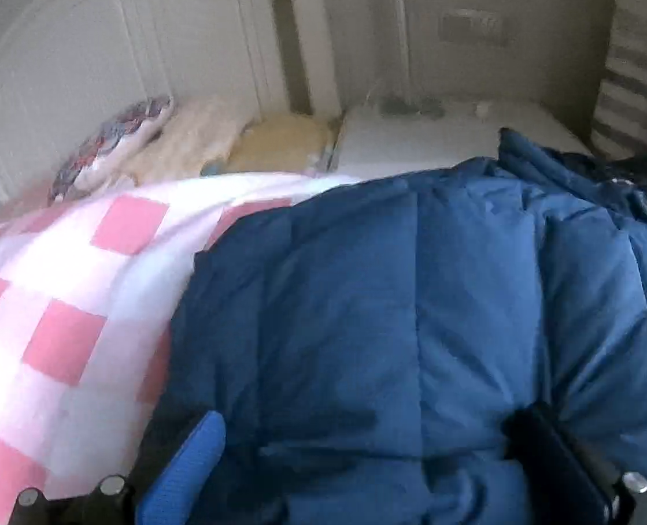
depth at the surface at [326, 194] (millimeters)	160
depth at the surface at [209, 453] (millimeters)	91
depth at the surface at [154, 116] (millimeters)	706
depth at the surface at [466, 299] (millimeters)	104
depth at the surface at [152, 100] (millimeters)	771
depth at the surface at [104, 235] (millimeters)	256
